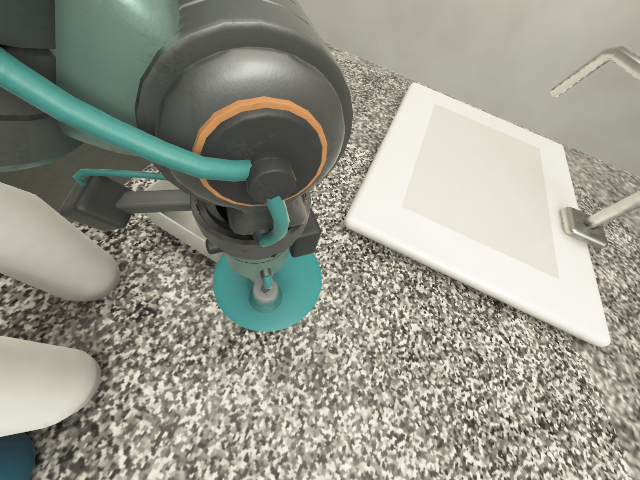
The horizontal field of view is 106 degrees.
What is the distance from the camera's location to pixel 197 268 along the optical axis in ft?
1.159

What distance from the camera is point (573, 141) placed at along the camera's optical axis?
1249 millimetres

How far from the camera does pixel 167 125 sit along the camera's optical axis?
0.064 m

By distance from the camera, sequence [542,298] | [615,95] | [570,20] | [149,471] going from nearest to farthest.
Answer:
[149,471] → [542,298] → [570,20] → [615,95]

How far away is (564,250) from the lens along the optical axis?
47.5cm

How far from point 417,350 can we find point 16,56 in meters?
0.415

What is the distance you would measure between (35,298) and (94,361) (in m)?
0.125

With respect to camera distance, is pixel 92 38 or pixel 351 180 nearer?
pixel 92 38

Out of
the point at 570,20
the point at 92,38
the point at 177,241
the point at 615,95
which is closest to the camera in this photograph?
the point at 92,38

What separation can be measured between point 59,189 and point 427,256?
1.918 m

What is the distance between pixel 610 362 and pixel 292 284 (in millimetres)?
553

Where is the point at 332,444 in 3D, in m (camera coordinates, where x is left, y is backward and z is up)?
(-0.014, -0.280, -0.236)

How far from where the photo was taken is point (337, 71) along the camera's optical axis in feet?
0.232

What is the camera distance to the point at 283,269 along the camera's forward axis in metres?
0.259

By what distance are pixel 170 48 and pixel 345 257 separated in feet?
1.211

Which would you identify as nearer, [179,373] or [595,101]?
[179,373]

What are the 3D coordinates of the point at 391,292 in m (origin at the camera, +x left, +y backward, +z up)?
(-0.116, -0.391, -0.085)

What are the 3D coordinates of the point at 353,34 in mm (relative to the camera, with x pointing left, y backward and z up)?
(-177, -1280, 1086)

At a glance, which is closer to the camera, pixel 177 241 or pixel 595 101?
pixel 177 241

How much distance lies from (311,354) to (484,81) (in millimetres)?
1541

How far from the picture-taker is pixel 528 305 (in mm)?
398

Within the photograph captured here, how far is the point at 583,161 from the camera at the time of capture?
0.728 metres

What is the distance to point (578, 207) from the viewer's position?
0.604m
